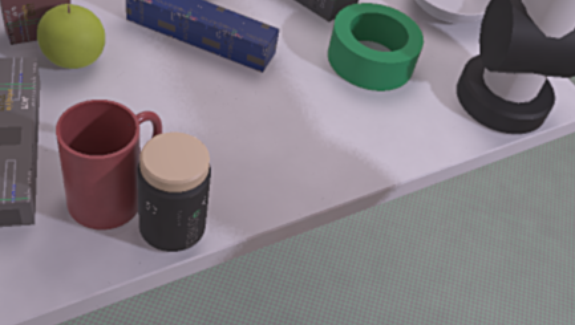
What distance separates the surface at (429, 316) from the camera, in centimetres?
167.8 cm, roughly.
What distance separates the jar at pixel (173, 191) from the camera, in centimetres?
61.1 cm, roughly.
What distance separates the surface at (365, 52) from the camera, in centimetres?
84.8 cm, roughly.
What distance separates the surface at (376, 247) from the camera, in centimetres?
178.6 cm, roughly.
